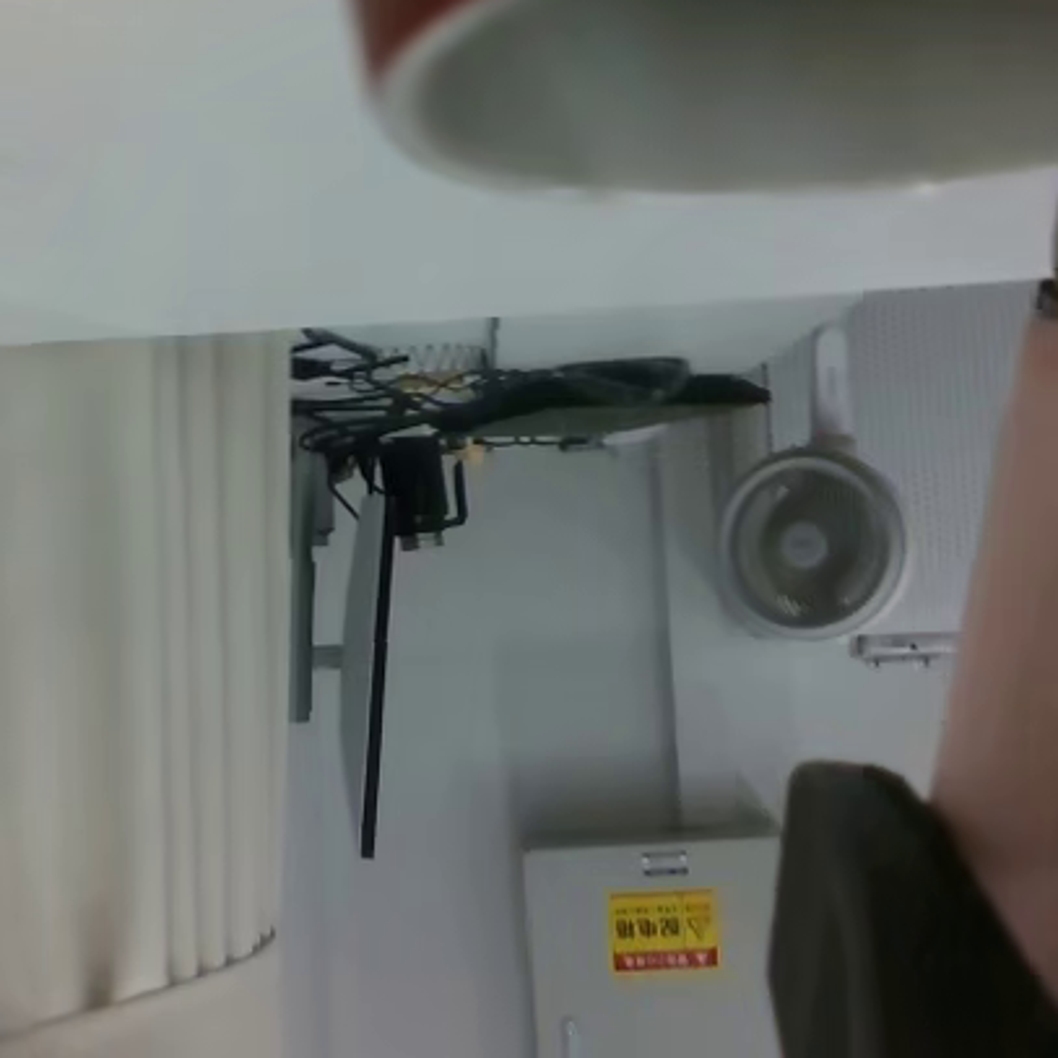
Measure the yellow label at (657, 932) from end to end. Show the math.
Real size: about 16.1 cm
Endpoints: (609, 935), (718, 930)
Apparent size = sqrt((718 - 609)^2 + (935 - 930)^2) = 109 px
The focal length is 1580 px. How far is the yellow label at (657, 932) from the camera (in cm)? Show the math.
Distance = focal length * real size / apparent size = 1580 * 16.1 / 109 = 233.4 cm
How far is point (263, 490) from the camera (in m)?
0.928
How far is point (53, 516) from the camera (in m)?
0.795
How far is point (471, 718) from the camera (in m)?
2.460
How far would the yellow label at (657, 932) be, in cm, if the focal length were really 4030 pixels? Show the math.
Distance = focal length * real size / apparent size = 4030 * 16.1 / 109 = 595.3 cm
